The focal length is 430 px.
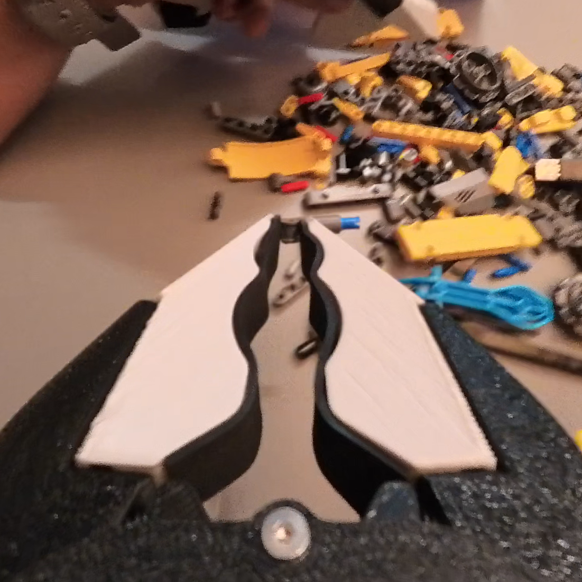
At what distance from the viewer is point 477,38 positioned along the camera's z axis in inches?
12.30

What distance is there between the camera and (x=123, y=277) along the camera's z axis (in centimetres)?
22.8

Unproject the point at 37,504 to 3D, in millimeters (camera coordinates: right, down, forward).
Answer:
(-35, 29, 61)

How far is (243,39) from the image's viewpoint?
11.08 inches

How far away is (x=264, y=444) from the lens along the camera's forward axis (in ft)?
0.708

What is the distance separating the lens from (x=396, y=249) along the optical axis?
25.3cm

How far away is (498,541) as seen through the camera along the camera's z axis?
57mm

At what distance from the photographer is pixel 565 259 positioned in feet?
0.880

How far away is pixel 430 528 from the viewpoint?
0.055 metres

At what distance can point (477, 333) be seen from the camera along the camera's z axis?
9.43 inches
